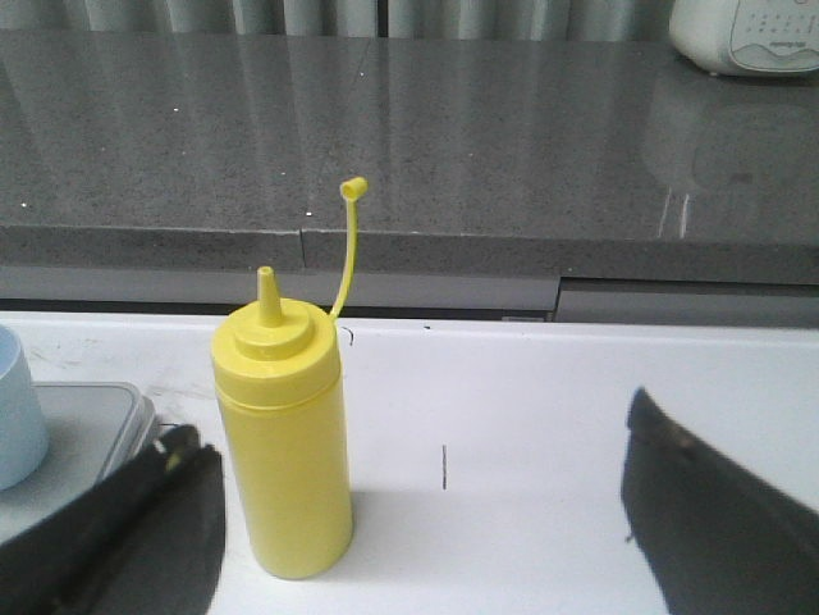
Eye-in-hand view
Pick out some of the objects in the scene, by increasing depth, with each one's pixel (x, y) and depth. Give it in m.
yellow squeeze bottle: [277, 363], 0.290 m
gray tray: [94, 428], 0.425 m
white appliance: [758, 37], 0.781 m

